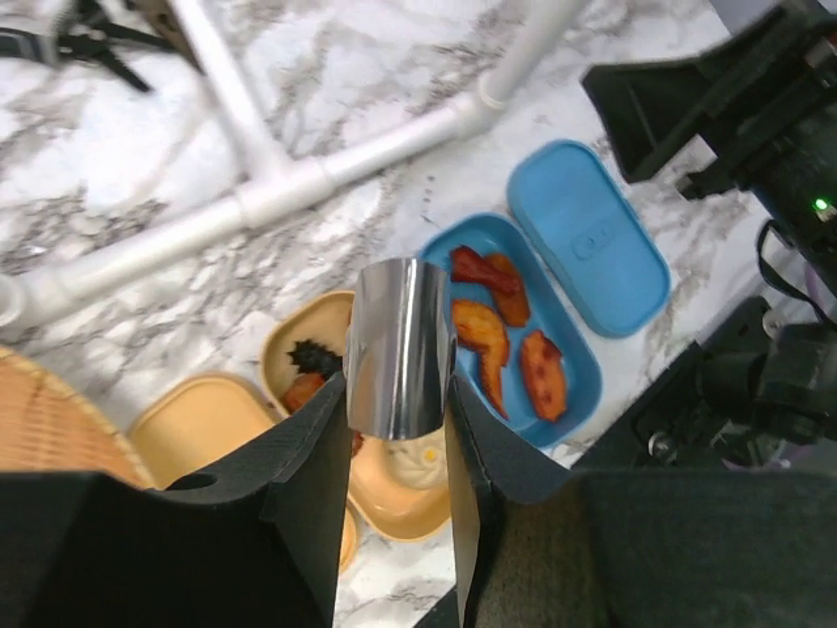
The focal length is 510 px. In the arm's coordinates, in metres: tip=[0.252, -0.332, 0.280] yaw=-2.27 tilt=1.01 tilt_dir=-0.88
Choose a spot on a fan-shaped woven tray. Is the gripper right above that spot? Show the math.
Fan-shaped woven tray: at (54, 431)
Where the gripper would land: (399, 385)
Offset right in the image ≈ -0.180 m
Offset up in the image ≈ -0.033 m
Image right, in the arm's axes = (cos(yaw), sin(yaw)) = (cos(-2.27), sin(-2.27)) = (-0.644, -0.765)
Image up, in the arm's axes = (-sin(yaw), cos(yaw)) = (0.765, -0.644)
Move = offset right × image right + offset up × image up = -0.180 × (-0.644, -0.765) + (-0.033) × (0.765, -0.644) = (0.091, 0.159) m
Goal = tip + move = (0.252, -0.332) + (0.091, 0.159) = (0.343, -0.173) m
Length of the move = √(0.091² + 0.159²) = 0.183 m
Lined up (within 0.02 m)? 0.183 ≥ 0.02, so no
